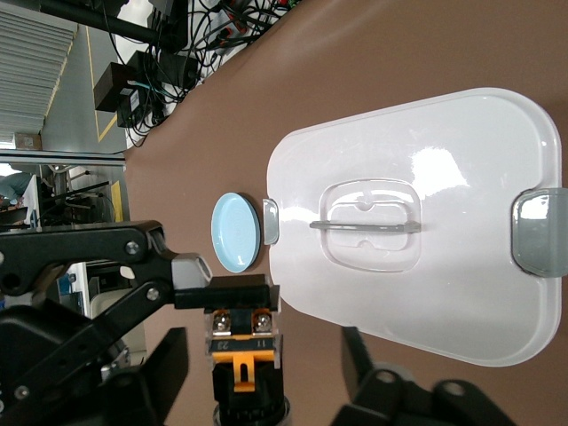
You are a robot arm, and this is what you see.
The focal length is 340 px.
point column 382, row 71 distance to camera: 50.4cm
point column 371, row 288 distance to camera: 36.1cm
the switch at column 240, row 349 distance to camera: 12.7cm
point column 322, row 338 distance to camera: 61.2cm
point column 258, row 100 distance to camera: 71.6cm
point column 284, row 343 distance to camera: 68.8cm
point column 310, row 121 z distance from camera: 61.3cm
